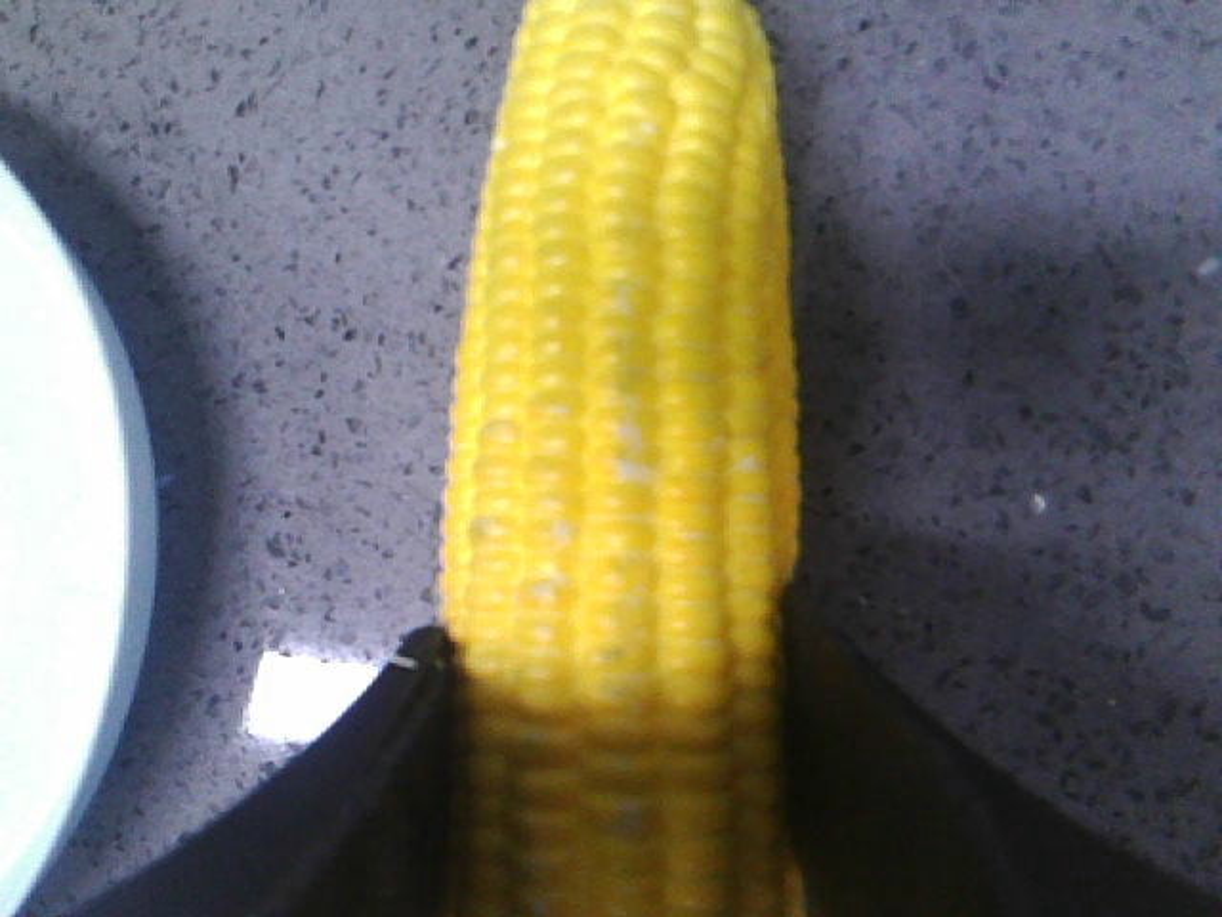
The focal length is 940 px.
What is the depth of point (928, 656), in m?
0.14
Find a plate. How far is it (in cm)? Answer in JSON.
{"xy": [79, 501], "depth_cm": 15.2}
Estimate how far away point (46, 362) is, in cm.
15.6
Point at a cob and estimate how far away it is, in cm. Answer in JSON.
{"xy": [621, 497], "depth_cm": 10.3}
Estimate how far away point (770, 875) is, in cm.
7.8
